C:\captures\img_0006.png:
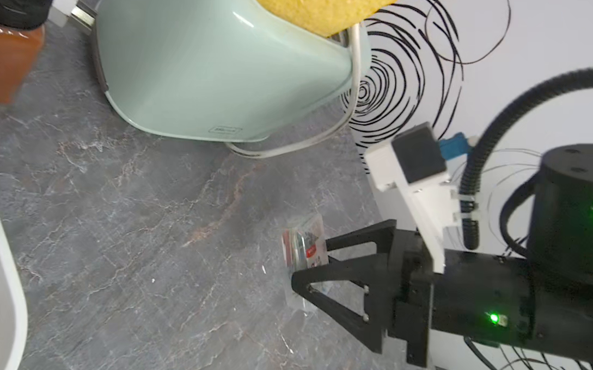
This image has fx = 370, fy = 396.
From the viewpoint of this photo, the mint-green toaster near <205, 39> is 24.2 cm away.
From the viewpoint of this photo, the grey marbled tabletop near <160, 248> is 31.3 cm away.
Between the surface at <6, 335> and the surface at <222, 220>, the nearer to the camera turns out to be the surface at <6, 335>.
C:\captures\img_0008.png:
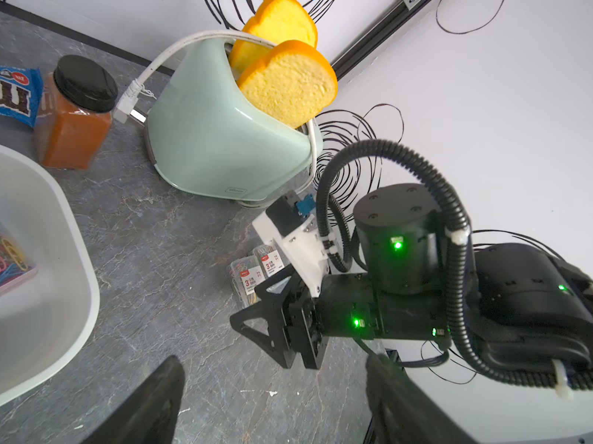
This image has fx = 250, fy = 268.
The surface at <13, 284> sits 17.3 cm from the camera.
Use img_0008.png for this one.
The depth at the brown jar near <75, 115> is 19.3 cm.
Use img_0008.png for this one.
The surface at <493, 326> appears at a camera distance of 18.1 cm.
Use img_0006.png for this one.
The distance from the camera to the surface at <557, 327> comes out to 25.7 cm.
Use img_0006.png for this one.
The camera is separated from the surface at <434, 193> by 27.1 cm.
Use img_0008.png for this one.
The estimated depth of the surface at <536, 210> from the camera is 56.0 cm.
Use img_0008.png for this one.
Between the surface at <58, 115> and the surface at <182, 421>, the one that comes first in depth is the surface at <58, 115>.
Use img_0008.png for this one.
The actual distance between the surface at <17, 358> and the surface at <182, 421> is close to 15.3 cm.
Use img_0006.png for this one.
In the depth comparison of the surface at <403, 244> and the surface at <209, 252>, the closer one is the surface at <403, 244>.
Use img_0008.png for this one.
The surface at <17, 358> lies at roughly 16.8 cm from the camera.
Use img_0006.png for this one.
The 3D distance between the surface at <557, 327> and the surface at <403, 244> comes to 9.5 cm.
